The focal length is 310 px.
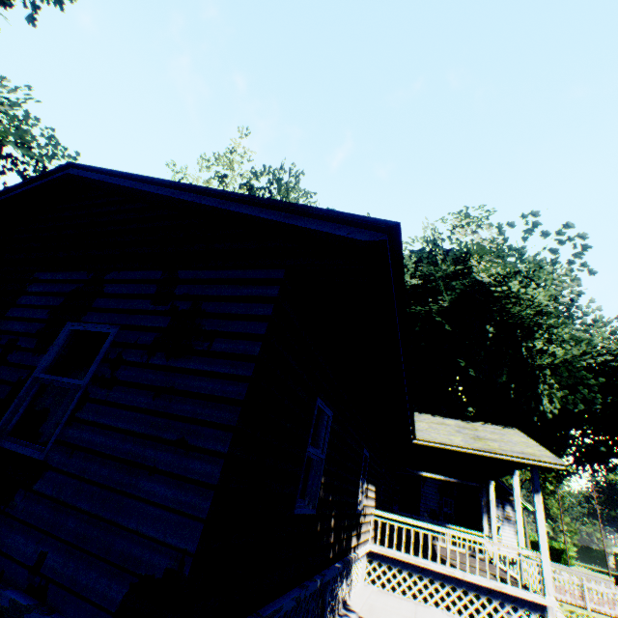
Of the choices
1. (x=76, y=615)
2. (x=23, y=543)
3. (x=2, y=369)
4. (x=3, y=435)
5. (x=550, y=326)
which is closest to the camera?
(x=76, y=615)

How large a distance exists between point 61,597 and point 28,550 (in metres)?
0.61

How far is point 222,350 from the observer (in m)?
3.30

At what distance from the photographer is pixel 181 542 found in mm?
2424

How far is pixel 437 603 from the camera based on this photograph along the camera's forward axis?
978 cm

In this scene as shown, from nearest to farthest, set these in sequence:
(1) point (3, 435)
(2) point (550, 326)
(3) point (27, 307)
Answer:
(1) point (3, 435) → (3) point (27, 307) → (2) point (550, 326)

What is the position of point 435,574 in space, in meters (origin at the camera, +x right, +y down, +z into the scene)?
(3.81, 7.96, 9.28)

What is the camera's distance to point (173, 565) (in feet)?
7.72

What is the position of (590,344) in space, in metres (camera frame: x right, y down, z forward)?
(12.35, 1.55, 13.56)

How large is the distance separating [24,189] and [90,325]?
4.41 meters

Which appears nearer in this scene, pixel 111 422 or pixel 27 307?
pixel 111 422

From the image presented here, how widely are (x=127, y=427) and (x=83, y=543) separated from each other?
3.10ft

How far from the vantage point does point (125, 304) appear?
419 centimetres

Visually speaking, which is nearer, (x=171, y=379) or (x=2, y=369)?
(x=171, y=379)

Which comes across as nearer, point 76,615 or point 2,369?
point 76,615

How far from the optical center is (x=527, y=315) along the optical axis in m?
16.2

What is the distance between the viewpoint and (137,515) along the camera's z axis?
2.63 m

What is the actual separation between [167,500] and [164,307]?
219cm

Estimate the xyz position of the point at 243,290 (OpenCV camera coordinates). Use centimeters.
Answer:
(-78, -22, 368)

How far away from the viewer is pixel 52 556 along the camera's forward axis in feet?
8.72

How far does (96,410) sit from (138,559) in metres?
1.60

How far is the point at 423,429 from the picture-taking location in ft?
40.7

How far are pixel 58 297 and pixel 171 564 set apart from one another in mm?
4258
